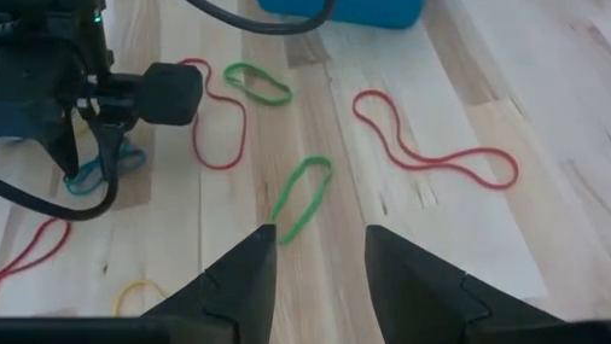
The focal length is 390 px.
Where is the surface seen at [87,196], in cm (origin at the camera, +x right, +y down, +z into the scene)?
(-18.8, 2.1, 32.7)

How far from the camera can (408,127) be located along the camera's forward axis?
31.8cm

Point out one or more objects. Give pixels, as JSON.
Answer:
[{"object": "green band", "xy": [302, 197]}]

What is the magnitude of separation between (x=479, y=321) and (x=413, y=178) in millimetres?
242

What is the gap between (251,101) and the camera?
1.164ft

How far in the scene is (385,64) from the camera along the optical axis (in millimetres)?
356

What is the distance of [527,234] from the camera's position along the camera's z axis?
263 mm

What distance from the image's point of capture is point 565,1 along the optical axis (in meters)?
0.364

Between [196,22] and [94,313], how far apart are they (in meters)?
0.310

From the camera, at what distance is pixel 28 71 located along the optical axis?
0.219 metres

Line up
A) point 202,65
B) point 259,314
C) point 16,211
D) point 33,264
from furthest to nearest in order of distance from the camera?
1. point 202,65
2. point 16,211
3. point 33,264
4. point 259,314

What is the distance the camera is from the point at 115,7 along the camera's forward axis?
466 millimetres

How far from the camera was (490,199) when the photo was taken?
0.278 metres

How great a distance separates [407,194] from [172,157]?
19.8 cm

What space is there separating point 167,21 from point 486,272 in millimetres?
403

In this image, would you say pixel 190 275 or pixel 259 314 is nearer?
pixel 259 314

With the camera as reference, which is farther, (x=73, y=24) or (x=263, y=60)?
(x=263, y=60)

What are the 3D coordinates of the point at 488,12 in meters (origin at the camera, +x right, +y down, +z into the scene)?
(0.169, -0.148, 0.371)
